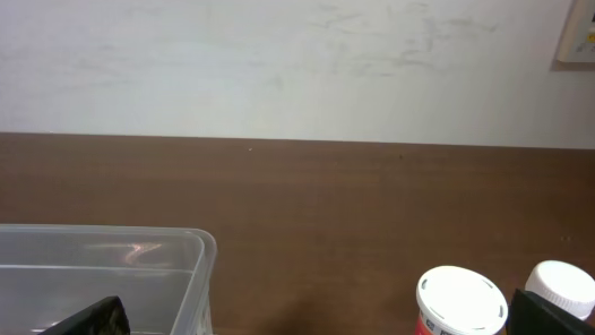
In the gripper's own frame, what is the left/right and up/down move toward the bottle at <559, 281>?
right 0.131 meters, then down 0.053 meters
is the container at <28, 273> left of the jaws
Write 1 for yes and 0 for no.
1
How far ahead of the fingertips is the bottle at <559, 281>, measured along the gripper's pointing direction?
0.078 meters
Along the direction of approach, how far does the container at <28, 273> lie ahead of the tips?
0.135 meters
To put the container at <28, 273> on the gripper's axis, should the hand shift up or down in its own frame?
down
